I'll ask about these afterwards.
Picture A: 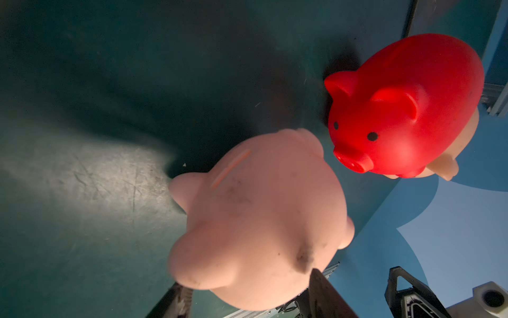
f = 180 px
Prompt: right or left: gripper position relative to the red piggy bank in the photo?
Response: left

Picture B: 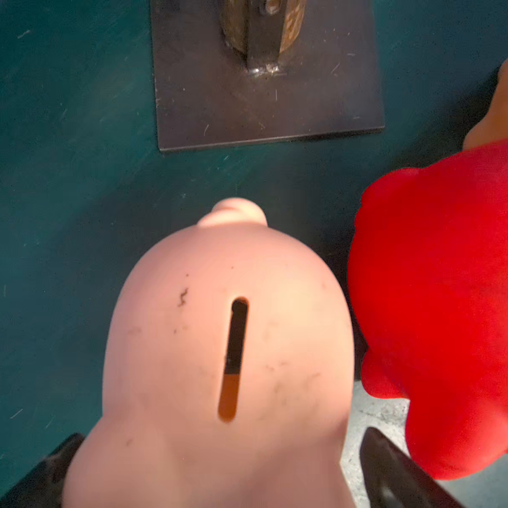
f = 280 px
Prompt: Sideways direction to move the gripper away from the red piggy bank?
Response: left

